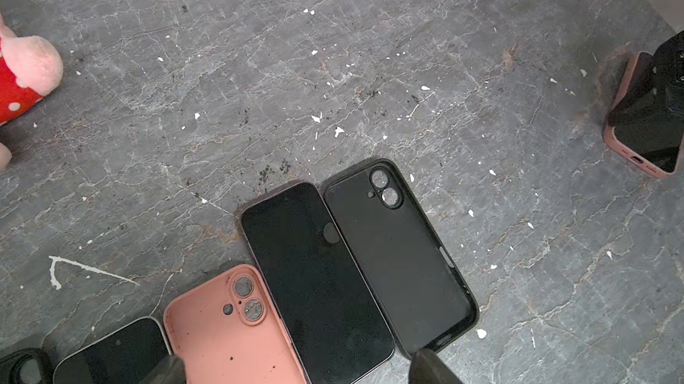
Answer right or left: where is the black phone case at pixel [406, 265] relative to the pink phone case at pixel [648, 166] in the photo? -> left
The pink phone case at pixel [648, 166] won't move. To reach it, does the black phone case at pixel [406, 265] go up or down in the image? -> up
